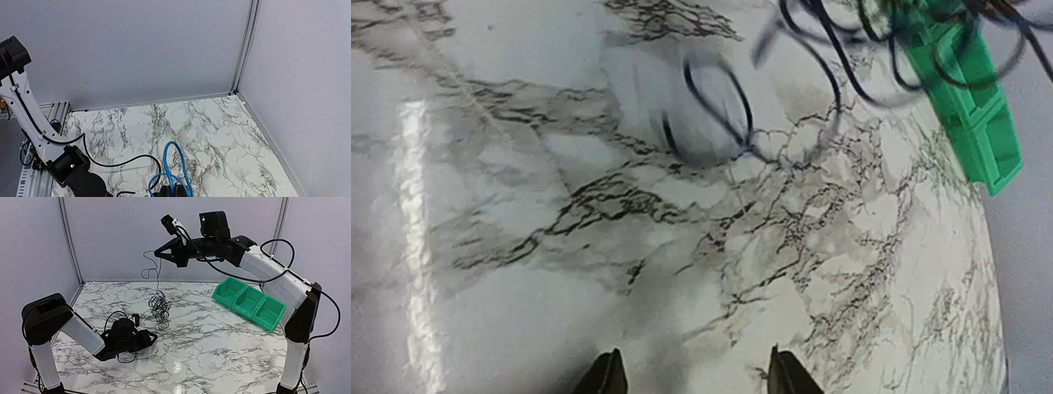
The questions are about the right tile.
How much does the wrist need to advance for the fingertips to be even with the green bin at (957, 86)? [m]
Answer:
0.334 meters.
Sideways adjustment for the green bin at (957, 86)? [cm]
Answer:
Right by 28.7 centimeters.
